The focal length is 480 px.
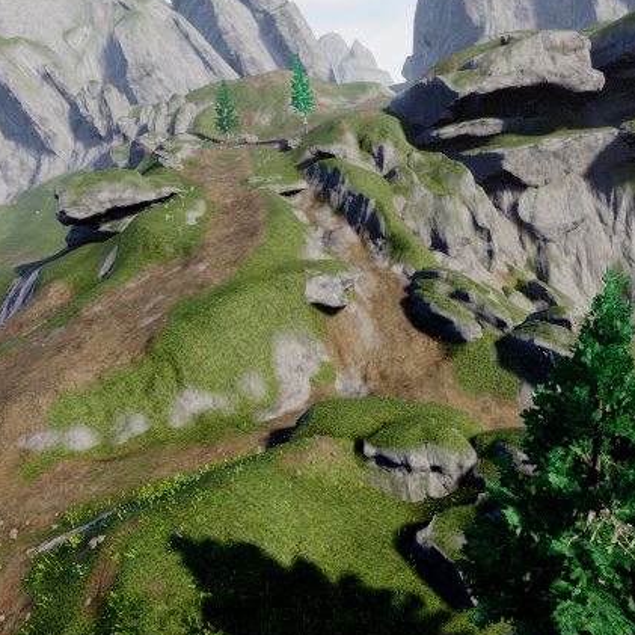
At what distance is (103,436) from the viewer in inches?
1137

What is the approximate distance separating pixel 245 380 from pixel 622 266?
2125 inches

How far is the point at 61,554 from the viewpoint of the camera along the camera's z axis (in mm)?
19747

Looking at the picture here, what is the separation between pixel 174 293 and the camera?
37146 millimetres

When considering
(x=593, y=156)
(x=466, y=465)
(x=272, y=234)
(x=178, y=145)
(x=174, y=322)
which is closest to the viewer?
(x=466, y=465)

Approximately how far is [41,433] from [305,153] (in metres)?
49.8

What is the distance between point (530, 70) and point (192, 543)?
6575 centimetres

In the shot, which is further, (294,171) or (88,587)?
(294,171)

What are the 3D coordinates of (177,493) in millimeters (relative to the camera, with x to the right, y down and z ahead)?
(-5719, 7174, 20356)

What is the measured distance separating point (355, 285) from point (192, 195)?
2380cm

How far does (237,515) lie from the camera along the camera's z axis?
61.4 feet

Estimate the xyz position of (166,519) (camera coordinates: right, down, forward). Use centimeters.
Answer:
(-564, 754, 1873)

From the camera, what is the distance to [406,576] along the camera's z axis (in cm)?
1802

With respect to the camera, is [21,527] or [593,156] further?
[593,156]

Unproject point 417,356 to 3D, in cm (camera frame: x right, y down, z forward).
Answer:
(763, 291, 3679)

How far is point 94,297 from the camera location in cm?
3963

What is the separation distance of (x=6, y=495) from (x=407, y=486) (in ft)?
64.5

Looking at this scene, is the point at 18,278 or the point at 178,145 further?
the point at 178,145

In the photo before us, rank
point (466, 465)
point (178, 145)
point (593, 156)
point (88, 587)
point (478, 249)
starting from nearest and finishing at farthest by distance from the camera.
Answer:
point (88, 587)
point (466, 465)
point (478, 249)
point (593, 156)
point (178, 145)

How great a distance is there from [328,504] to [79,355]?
21.0 m

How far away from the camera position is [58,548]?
2028 cm

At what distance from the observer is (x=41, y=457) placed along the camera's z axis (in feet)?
89.1

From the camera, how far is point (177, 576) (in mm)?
16815
